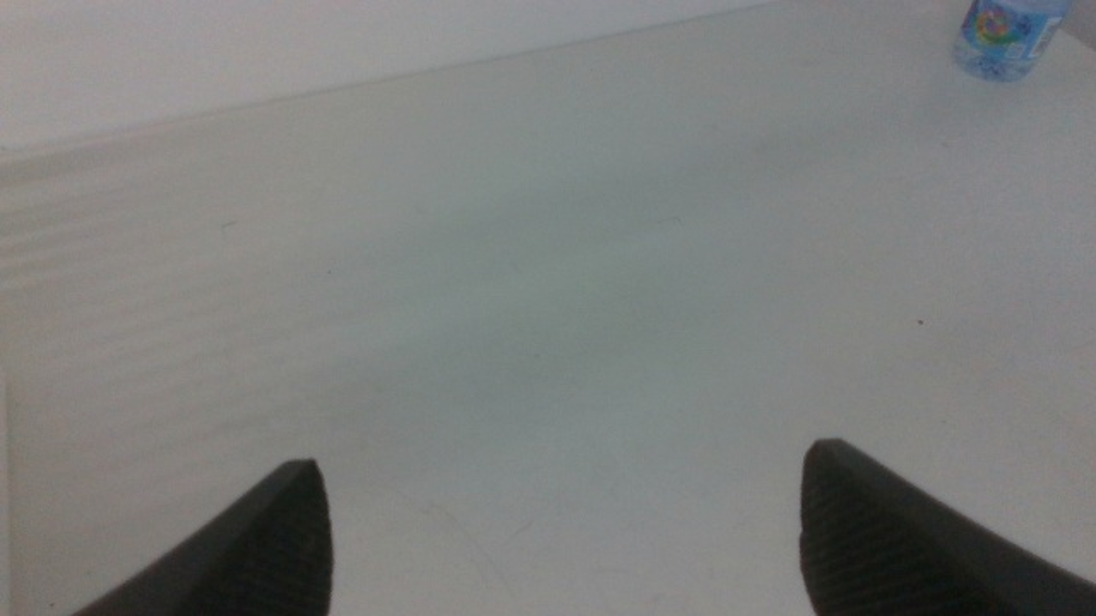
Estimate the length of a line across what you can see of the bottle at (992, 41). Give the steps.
Actual span ~ 6.9 cm
Edges: (956, 41), (1048, 41)
Span in pixels = 1048 - 956 = 92 px
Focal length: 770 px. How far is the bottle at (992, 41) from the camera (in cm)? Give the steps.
Distance = focal length * actual span / span in pixels = 770 * 6.9 / 92 = 57.8 cm
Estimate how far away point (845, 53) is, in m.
0.684
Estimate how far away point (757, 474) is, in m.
0.387
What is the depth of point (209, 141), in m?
0.543
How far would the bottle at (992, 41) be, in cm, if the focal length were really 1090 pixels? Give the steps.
Distance = focal length * actual span / span in pixels = 1090 * 6.9 / 92 = 81.8 cm
